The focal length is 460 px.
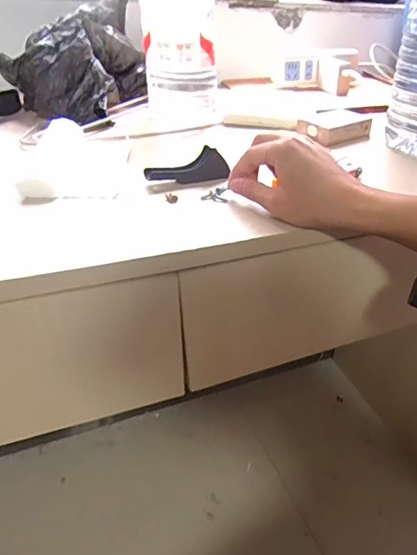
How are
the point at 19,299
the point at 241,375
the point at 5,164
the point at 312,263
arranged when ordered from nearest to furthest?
1. the point at 19,299
2. the point at 312,263
3. the point at 241,375
4. the point at 5,164

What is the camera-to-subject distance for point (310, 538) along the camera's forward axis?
0.91 metres

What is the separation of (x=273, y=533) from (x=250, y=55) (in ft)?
3.09

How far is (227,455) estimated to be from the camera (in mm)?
1070

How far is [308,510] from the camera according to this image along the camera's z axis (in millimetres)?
955

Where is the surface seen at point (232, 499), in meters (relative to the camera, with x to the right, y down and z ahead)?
(0.064, 0.496, 0.990)

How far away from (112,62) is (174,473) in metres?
0.82

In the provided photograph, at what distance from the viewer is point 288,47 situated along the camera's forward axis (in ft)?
2.83

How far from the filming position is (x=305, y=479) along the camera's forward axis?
1013 millimetres

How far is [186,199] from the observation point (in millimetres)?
447

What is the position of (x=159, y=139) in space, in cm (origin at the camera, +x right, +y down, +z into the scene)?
(-5.3, -17.1, 61.2)

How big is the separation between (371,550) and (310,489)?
18.0 cm

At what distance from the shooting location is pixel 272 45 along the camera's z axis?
2.799 feet

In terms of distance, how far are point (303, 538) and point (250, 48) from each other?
37.97 inches

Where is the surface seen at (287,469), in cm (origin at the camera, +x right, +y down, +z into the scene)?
(19.6, 45.6, 103.5)

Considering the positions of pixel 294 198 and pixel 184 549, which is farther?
pixel 184 549

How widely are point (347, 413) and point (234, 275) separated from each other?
92.2cm

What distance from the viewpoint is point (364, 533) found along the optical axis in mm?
886

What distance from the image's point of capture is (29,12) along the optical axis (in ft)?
2.44

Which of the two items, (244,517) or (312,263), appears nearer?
(312,263)

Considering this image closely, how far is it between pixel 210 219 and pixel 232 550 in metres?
0.78

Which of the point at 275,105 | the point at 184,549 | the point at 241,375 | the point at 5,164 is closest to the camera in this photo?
the point at 241,375

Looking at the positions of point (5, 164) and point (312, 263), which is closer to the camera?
point (312, 263)
